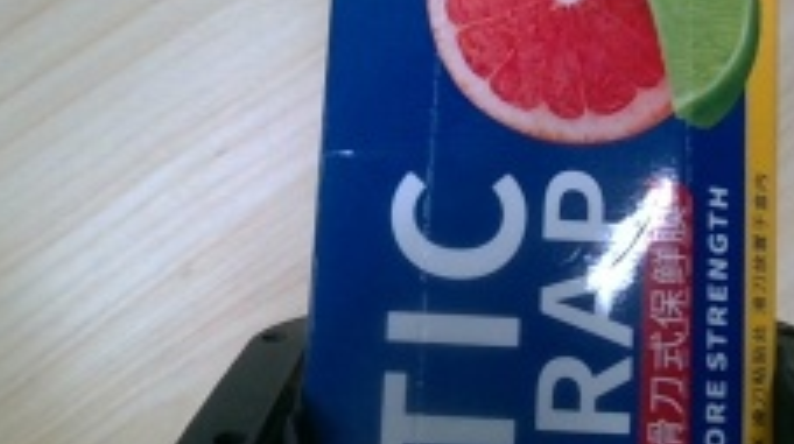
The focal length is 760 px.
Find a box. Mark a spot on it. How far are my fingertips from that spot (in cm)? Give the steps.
Where the fingertips would meet: at (512, 372), depth: about 11.4 cm
Box: at (547, 337), depth: about 8.3 cm
Ahead = object depth - fingertip depth = 8.3 - 11.4 = -3.1 cm
Right of the fingertips: about 0.1 cm
Down from the fingertips: about -0.6 cm
Straight-line distance = sqrt(ahead^2 + right^2 + down^2) = sqrt((-3.1)^2 + 0.1^2 + (-0.6)^2) = 3.2 cm
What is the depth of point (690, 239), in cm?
8.5
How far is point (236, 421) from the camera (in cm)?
7.6
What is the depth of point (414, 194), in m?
0.09
